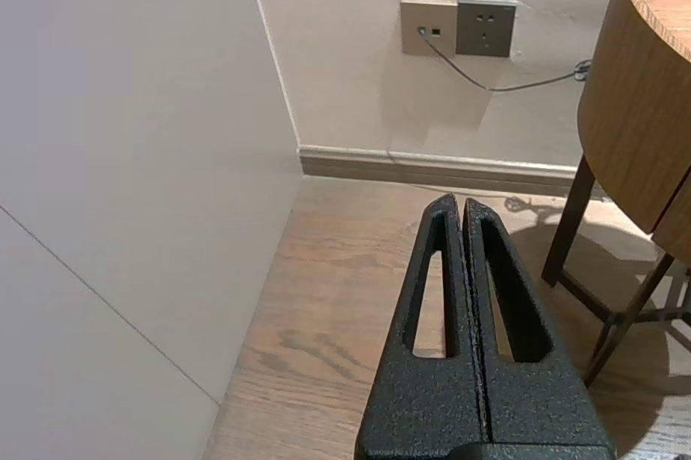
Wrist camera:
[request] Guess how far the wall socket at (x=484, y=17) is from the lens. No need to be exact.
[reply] Around 31 in
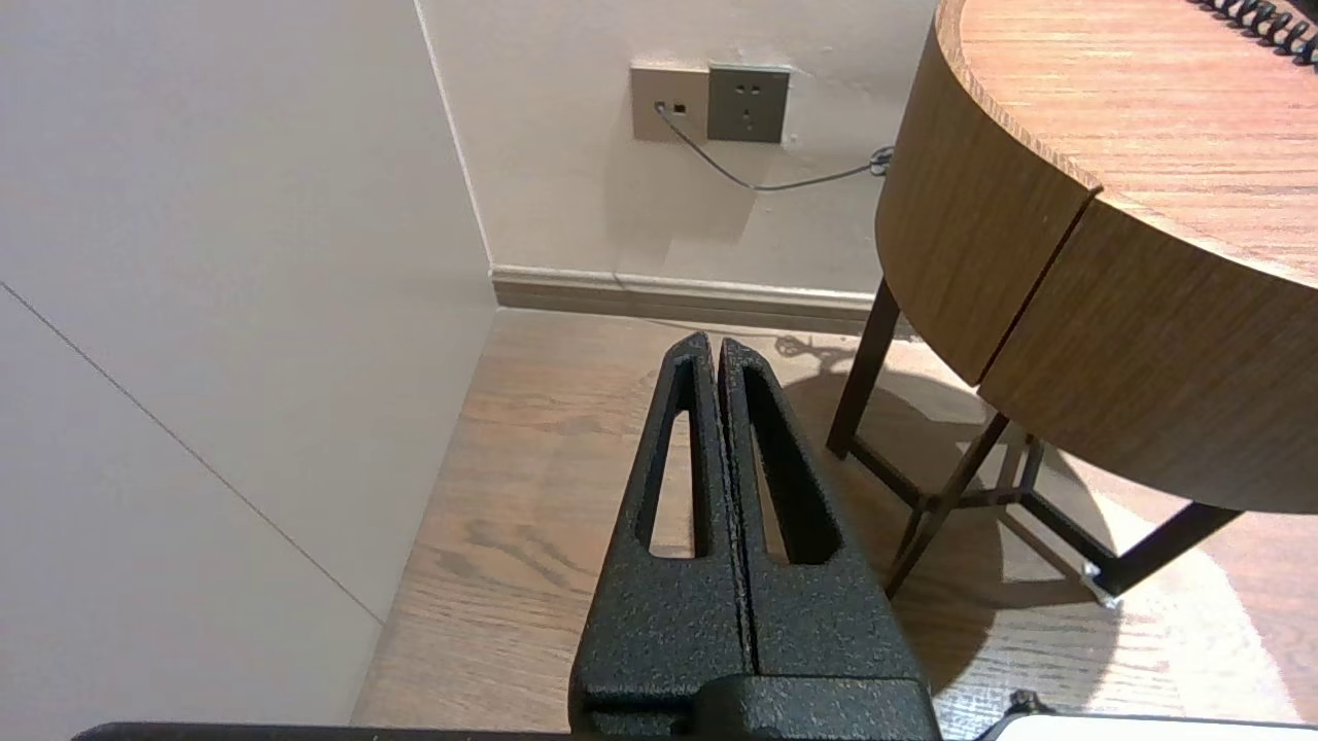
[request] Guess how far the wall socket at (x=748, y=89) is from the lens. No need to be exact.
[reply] Around 31 in
